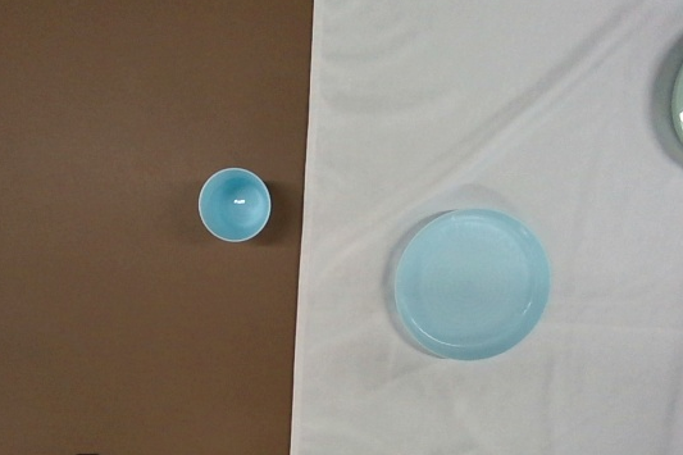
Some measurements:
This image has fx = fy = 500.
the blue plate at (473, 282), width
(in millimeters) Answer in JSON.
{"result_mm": 192}
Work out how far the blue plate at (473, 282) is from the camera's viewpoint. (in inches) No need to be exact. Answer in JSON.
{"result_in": 24}
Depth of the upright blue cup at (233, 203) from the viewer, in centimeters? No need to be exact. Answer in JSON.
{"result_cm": 60}
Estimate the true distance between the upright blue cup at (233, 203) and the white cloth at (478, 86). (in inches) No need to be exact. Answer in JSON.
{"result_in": 12}
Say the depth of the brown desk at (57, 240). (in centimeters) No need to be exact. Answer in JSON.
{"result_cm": 62}
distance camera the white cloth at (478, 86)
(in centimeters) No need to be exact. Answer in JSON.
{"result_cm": 57}
